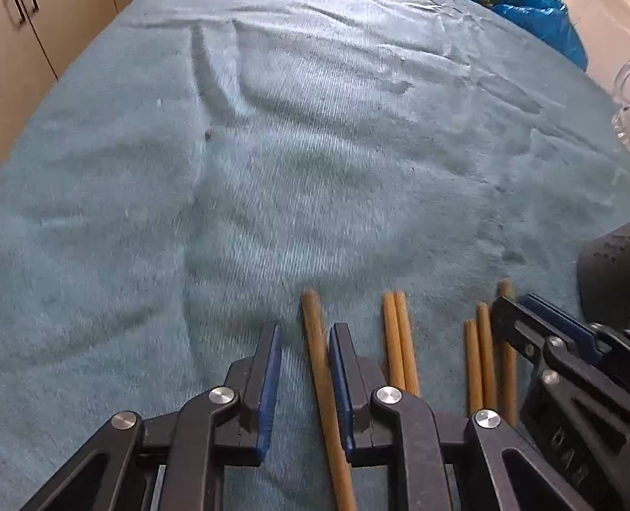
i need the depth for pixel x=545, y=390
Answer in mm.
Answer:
~72 millimetres.
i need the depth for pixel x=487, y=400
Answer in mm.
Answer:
~132 millimetres.
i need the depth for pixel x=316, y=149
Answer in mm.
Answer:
~161 millimetres.
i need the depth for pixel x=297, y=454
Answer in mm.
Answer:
~114 millimetres.
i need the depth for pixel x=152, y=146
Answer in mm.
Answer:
~146 millimetres.
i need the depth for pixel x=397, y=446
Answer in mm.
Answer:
~63 millimetres.
